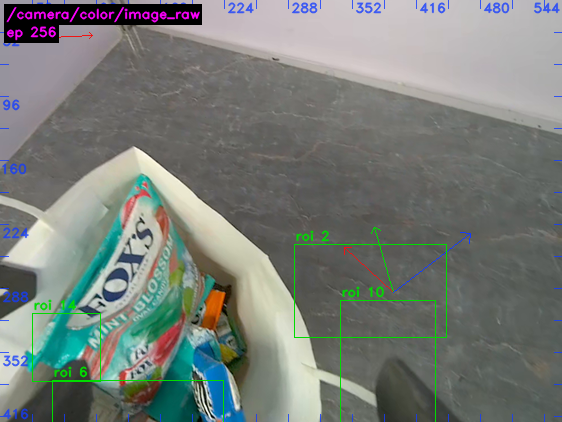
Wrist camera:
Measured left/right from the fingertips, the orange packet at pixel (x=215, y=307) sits 0.01 metres to the left.
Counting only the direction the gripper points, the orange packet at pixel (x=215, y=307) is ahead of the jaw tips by 0.18 metres.
